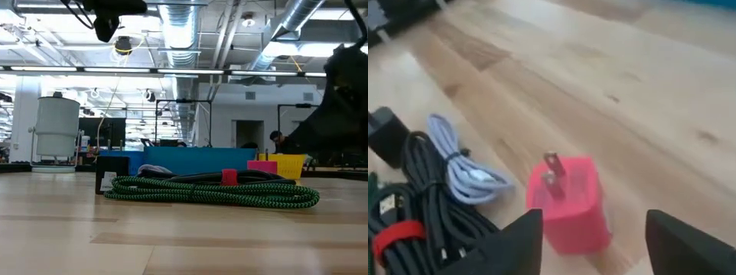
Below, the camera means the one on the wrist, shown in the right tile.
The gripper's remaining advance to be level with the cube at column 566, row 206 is 3.3 cm.
